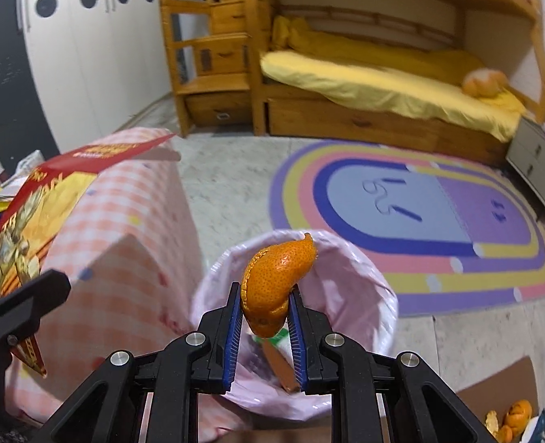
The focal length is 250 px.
[request] Give a pixel on the orange peel, and its distance along the optical axis in cm. Format: JSON
[reply] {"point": [273, 279], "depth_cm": 10.5}
[request] Which has the larger distance to the camera, the surface at (212, 127) or the pink-lined bin at (374, 319)? Format: JSON
[reply] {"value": "surface at (212, 127)"}
[request] Point to the striped oval rug, then give the depth in cm. Format: JSON
[reply] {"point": [415, 223], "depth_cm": 78.7}
